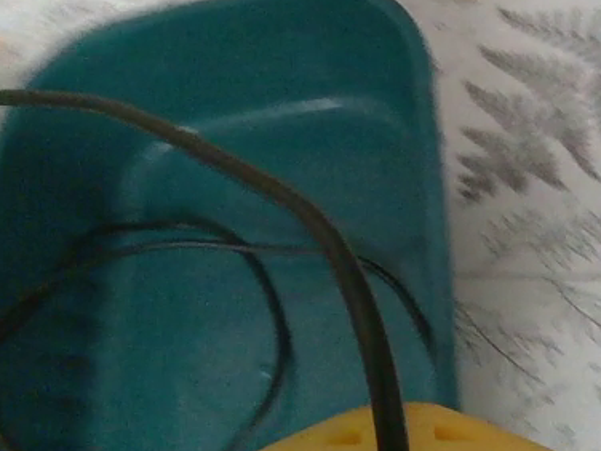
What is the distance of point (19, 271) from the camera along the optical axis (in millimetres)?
240

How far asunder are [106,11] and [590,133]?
25.7 centimetres

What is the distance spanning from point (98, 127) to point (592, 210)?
0.645ft

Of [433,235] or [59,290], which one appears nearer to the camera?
[433,235]

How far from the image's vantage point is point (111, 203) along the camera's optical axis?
28.0 centimetres

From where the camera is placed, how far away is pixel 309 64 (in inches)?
9.63

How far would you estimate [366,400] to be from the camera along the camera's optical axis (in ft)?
0.721

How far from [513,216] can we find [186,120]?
0.146 metres

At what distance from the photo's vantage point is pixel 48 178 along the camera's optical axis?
25.4cm

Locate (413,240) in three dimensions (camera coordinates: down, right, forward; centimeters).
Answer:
(0.6, 4.2, 23.1)

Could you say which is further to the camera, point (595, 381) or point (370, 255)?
point (370, 255)

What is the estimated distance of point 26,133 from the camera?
0.246 metres

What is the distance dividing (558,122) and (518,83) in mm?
24

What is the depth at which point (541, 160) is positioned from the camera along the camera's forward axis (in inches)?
8.89

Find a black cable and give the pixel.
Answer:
(370, 349)

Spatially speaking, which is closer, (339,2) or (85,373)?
(339,2)

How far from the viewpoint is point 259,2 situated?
0.218 m

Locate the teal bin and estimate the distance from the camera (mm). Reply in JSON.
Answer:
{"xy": [274, 29], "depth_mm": 230}

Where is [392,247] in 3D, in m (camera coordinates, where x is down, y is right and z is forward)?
(0.008, 0.035, 0.234)
